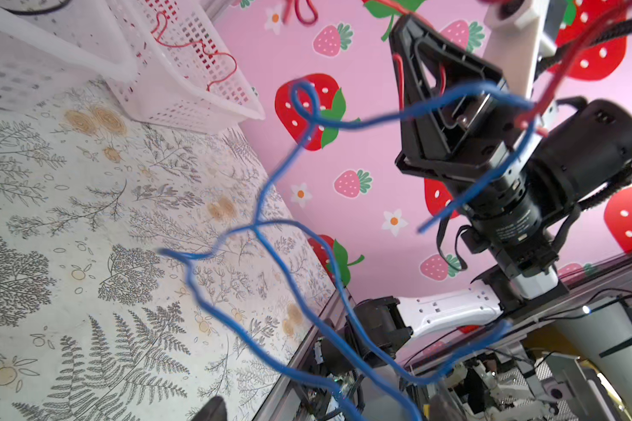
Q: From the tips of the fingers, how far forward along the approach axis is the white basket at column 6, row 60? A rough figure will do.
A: 175 mm
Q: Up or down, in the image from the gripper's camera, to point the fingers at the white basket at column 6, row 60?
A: up
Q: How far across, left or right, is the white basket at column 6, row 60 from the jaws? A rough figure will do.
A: 222 mm to the left
